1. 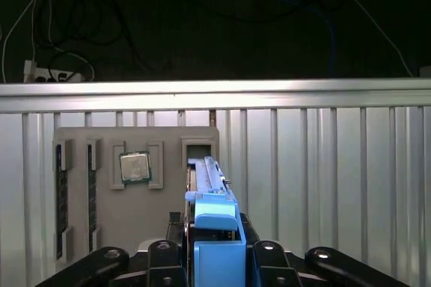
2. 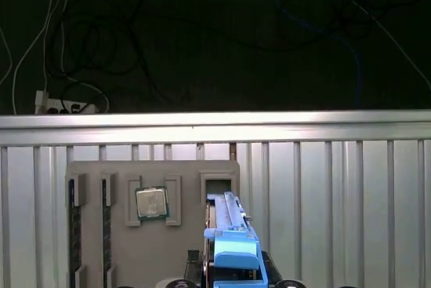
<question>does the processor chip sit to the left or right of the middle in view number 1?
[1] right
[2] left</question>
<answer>2</answer>
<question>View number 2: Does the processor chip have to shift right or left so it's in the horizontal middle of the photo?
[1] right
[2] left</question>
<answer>1</answer>
